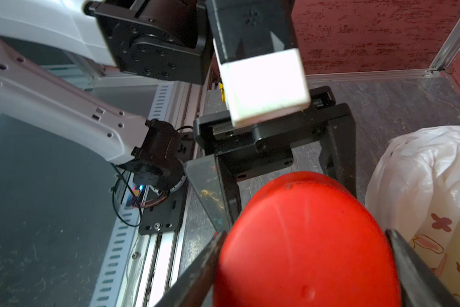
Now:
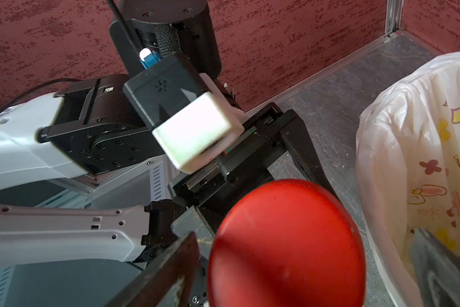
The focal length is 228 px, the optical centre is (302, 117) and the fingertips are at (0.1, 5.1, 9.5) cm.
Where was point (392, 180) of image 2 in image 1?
[406, 220]
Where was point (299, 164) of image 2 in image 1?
[331, 163]
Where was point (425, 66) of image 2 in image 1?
out of view
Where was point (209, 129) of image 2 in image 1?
[286, 95]
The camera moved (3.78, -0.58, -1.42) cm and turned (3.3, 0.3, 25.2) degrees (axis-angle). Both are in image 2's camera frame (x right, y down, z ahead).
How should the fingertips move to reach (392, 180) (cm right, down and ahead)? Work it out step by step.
Match in image 1: (406, 220)
Lens distortion: small
Without the rotation = (406, 220) rotated by (-3.3, -0.3, -25.2) degrees = (444, 180)
Shift in x = 444 − 392 = 52 px
Pixels from centre = 444 − 302 = 142 px
Depth = (focal length × move right − pixels from centre × move ahead) / shift = (228 × 3.78 − 142 × (-1.42)) / 52 = (861.84 − (-201.64)) / 52 = 1063.48 / 52 = 20.5 cm
Right of the camera ≈ 8.1 cm
Down from the camera ≈ 5.3 cm
Offset = (right, down, depth) − fingertips = (8.1, 5.3, 20.5) − (0.1, 5.1, 9.5) = (8.0, 0.2, 11.0) cm
Between the fingers? no
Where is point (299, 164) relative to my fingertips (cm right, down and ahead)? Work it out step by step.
Match in image 1: (331, 163)
Lens distortion: small
Without the rotation = (331, 163) rotated by (-3.3, -0.3, -25.2) degrees = (350, 160)
Shift in x = 350 − 299 = 51 px
Pixels from centre = 350 − 302 = 48 px
Depth = (focal length × move right − pixels from centre × move ahead) / shift = (228 × 3.78 − 48 × (-1.42)) / 51 = (861.84 − (-68.16)) / 51 = 930 / 51 = 18.2 cm
Right of the camera ≈ -0.2 cm
Down from the camera ≈ 3.5 cm
Offset = (right, down, depth) − fingertips = (-0.2, 3.5, 18.2) − (0.1, 5.1, 9.5) = (-0.3, -1.6, 8.7) cm
Between the fingers? no
